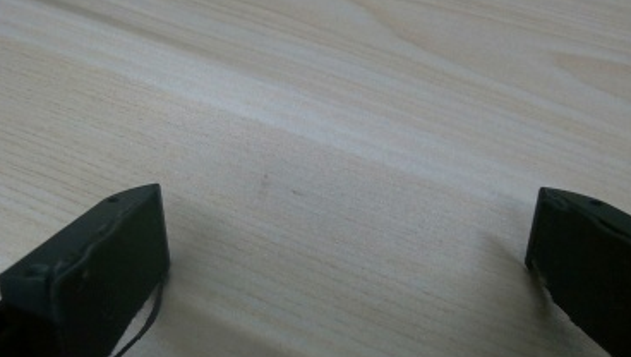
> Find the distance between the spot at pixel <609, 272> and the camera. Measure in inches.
2.6 inches
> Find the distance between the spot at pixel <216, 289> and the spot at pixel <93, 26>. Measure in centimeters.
11.1 centimeters
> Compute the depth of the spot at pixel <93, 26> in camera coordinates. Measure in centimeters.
13.8 centimeters
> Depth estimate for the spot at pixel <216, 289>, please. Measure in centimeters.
9.9 centimeters
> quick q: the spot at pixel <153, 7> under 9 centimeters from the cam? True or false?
false
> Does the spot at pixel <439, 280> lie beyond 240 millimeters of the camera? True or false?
false
